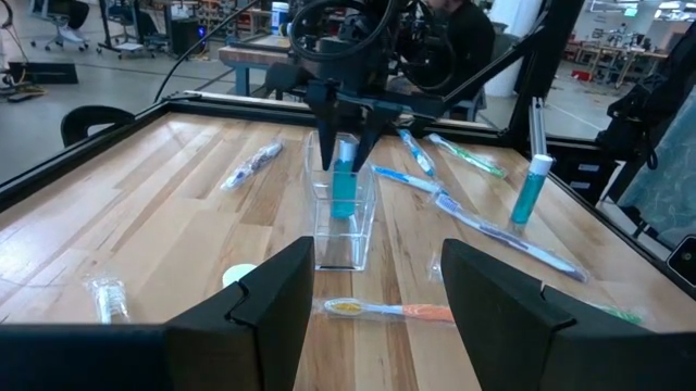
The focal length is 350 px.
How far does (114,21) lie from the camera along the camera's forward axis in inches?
173.00

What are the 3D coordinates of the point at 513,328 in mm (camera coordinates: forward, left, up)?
(69, -32, -26)

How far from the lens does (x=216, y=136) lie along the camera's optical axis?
0.63 meters

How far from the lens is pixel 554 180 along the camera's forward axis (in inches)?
24.39

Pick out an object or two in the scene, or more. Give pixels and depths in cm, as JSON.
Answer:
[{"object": "container", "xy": [350, 247], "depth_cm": 38.2}, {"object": "tube", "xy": [345, 192], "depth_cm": 40.4}]

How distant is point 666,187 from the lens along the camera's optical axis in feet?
7.57

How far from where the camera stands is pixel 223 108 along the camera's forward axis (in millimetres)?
725

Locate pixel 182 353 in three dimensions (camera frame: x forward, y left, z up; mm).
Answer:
(36, 18, -16)

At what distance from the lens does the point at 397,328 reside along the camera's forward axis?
28.9 centimetres

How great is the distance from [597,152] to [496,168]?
1.090ft

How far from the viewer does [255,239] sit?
0.38m

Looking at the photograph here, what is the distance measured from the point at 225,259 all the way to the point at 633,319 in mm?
389

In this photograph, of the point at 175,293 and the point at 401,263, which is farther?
the point at 401,263

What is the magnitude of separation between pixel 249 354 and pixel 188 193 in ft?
1.42

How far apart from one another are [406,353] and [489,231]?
22.2 centimetres

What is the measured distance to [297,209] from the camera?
17.30 inches

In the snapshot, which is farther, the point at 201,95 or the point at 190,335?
the point at 201,95

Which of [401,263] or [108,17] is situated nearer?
[401,263]
